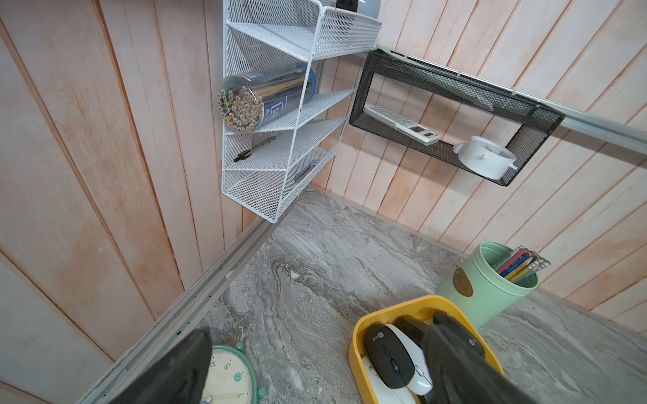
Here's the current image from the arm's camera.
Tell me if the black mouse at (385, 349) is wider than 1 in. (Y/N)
Y.
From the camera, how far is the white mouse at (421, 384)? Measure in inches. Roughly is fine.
14 in.
